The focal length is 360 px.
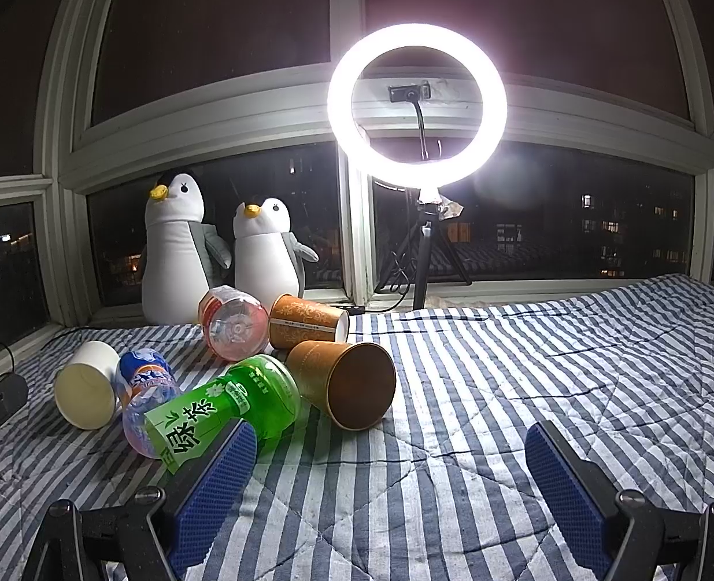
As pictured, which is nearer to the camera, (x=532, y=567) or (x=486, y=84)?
(x=532, y=567)

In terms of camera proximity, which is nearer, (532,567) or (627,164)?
(532,567)

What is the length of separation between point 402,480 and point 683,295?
596mm

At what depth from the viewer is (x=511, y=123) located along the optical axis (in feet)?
1.85

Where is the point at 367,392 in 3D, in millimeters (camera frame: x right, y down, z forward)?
(8, 88, 300)

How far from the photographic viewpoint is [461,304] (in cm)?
62.5

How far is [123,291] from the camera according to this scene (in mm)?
752

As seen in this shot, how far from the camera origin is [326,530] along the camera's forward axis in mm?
176

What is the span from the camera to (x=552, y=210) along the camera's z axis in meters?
0.66

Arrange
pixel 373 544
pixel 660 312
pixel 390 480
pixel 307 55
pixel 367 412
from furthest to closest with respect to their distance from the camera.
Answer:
pixel 307 55, pixel 660 312, pixel 367 412, pixel 390 480, pixel 373 544

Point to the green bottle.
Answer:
(230, 411)

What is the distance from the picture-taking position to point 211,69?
0.58m

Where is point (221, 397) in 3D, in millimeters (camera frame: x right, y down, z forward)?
(-100, 75, 237)

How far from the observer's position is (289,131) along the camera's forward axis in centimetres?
59.8

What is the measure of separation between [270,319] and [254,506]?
255 millimetres

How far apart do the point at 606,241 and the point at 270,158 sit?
0.75m

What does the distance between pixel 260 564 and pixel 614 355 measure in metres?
0.42

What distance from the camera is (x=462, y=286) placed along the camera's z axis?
679 millimetres
